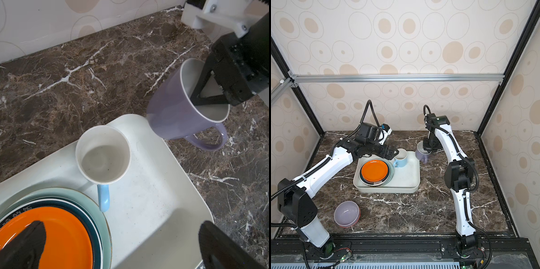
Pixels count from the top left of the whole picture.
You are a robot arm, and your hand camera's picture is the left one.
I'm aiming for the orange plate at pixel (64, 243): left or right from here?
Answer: Left
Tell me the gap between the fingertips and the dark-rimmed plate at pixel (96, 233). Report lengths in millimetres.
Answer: 195mm
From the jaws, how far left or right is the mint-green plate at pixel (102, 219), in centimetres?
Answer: 3.2cm left
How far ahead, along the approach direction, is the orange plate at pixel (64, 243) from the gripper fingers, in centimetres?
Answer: 9.2cm
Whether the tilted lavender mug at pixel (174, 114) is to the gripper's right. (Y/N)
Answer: Y
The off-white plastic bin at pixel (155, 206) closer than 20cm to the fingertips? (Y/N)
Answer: N
